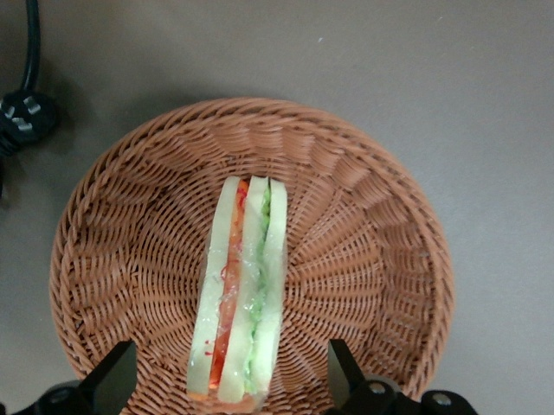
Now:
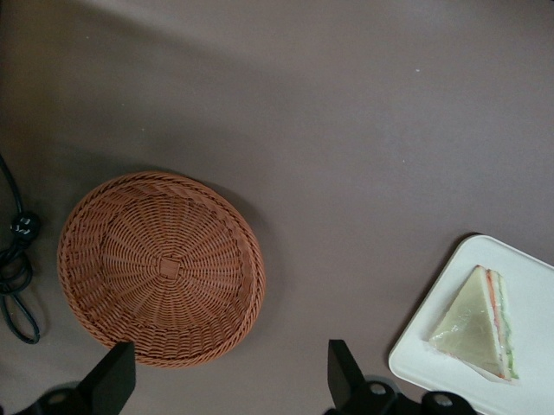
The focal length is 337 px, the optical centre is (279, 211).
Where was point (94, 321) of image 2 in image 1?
[85, 335]
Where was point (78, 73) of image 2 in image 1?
out of view
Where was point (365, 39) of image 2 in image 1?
out of view
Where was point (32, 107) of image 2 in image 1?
out of view
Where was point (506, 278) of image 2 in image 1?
out of view
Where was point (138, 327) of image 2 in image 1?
[150, 362]
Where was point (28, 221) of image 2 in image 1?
[35, 109]
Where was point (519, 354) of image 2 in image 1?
out of view
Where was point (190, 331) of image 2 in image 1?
hidden
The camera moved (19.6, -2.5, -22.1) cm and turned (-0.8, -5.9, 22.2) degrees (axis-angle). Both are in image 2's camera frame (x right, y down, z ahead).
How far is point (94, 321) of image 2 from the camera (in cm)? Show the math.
Same point in image 1: (85, 335)
Lens distortion: small
Corrected for the turn = (85, 335) rotated by (0.8, 5.9, -22.2) degrees = (185, 379)
Disparity in x = 185 - 94 = 91 px
Pixels from centre = 185 - 279 = -94 px
Depth = (focal length * move right - pixels from centre * move ahead) / disparity = (337 * 19.6 - (-94) * (-22.1)) / 91 = (6605.2 - 2077.4) / 91 = 4527.8 / 91 = 49.8 cm
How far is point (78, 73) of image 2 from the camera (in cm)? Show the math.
Same point in image 1: out of view, so can't triangulate
Depth ≈ 46.2 cm
